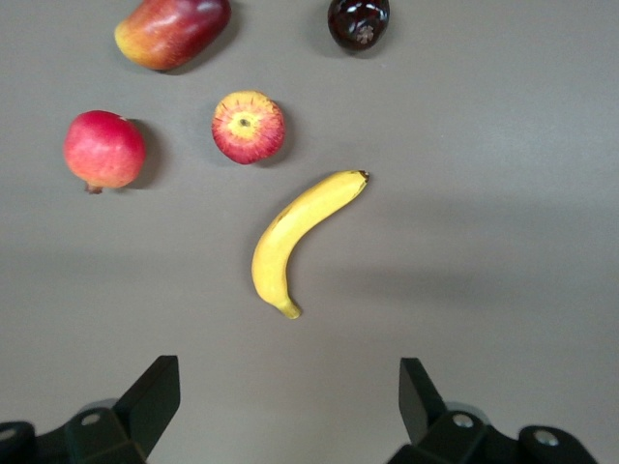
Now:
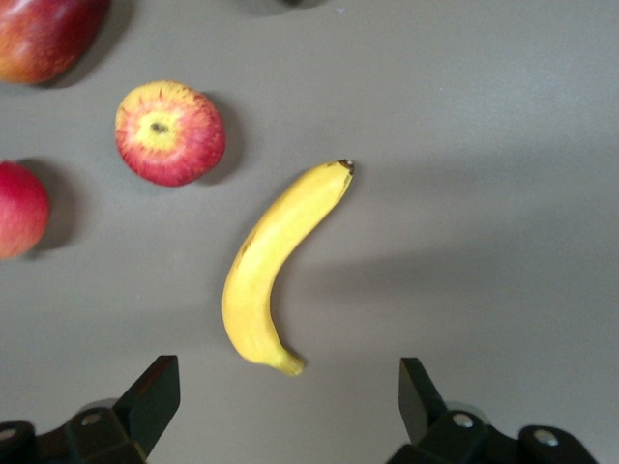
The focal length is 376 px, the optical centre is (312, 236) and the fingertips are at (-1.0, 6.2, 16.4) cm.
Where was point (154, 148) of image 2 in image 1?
[238, 135]
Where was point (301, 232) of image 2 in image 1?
[322, 214]
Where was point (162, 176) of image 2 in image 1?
[238, 155]
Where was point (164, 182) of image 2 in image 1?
[239, 160]
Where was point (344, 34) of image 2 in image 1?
[382, 82]
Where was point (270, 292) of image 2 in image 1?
[290, 252]
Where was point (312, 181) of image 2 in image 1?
[338, 180]
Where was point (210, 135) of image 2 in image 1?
[277, 135]
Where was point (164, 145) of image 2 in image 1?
[245, 135]
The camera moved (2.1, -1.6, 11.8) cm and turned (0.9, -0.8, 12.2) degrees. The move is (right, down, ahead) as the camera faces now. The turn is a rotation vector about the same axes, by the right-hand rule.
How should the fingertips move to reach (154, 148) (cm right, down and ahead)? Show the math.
Same point in image 1: (238, 135)
Lens distortion: small
With the camera's turn undone = (238, 135) rotated by (-0.9, 0.8, -12.2) degrees = (225, 159)
Shift in x = 225 - 154 = 71 px
Pixels from centre = 225 - 312 = -87 px
Depth = (focal length * move right - pixels from centre * move ahead) / shift = (376 * 2.1 - (-87) * 11.8) / 71 = (789.6 - (-1026.6)) / 71 = 1816.2 / 71 = 25.6 cm
Right of the camera = (x - centre x) * depth / focal length = (154 - 312) * 25.6 / 376 = -10.8 cm
Down from the camera = (y - centre y) * depth / focal length = (148 - 236) * 25.6 / 376 = -6.0 cm
Offset = (right, down, depth) - fingertips = (-10.8, -6.0, 25.6) - (-1.0, 6.2, 16.4) = (-9.8, -12.2, 9.2) cm
Is that point where the fingertips would close? no
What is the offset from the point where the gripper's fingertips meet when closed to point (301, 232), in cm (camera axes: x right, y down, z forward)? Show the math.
Same point in image 1: (322, 214)
Lens distortion: small
With the camera's turn undone = (322, 214) rotated by (-0.9, 0.8, -12.2) degrees = (323, 218)
Shift in x = 323 - 301 = 22 px
Pixels from centre = 323 - 312 = 11 px
Depth = (focal length * move right - pixels from centre * move ahead) / shift = (376 * 2.1 - 11 * 11.8) / 22 = (789.6 - 129.8) / 22 = 659.8 / 22 = 30.0 cm
Right of the camera = (x - centre x) * depth / focal length = (301 - 312) * 30.0 / 376 = -0.9 cm
Down from the camera = (y - centre y) * depth / focal length = (232 - 236) * 30.0 / 376 = -0.3 cm
Offset = (right, down, depth) - fingertips = (-0.9, -0.3, 30.0) - (-1.0, 6.2, 16.4) = (0.1, -6.5, 13.6) cm
Is that point where the fingertips would close? no
